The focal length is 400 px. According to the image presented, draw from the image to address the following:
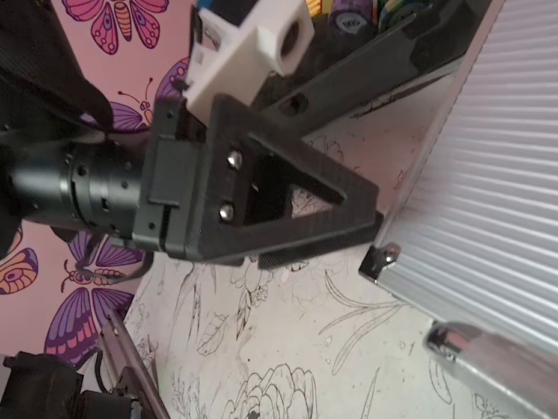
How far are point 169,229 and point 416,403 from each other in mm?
156

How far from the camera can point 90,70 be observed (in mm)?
716

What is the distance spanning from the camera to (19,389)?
39.4 cm

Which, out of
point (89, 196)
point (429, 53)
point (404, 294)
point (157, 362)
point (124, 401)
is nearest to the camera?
point (404, 294)

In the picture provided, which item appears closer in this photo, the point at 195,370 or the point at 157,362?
the point at 195,370

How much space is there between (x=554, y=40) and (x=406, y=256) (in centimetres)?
10.2

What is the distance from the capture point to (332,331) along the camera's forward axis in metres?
0.285

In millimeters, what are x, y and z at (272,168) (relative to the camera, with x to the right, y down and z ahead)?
(-3, -17, 196)

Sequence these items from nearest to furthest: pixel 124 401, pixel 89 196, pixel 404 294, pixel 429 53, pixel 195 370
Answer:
pixel 404 294
pixel 89 196
pixel 429 53
pixel 195 370
pixel 124 401

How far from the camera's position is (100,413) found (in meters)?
0.439

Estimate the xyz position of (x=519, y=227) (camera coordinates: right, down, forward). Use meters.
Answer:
(0.089, 0.007, 0.145)

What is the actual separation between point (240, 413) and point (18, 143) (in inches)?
9.59

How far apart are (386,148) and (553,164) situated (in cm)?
17.9

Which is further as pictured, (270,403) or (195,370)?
(195,370)

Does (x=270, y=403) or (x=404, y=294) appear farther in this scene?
(x=270, y=403)

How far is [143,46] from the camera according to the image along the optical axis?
29.59 inches

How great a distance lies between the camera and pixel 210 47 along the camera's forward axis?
0.231 m

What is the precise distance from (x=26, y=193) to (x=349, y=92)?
0.802ft

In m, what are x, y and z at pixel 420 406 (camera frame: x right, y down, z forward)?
(0.078, 0.100, 0.208)

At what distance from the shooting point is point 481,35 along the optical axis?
19.9cm

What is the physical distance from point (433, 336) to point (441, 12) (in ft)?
0.676

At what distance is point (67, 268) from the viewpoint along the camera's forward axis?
0.718 metres

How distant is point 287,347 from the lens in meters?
0.317
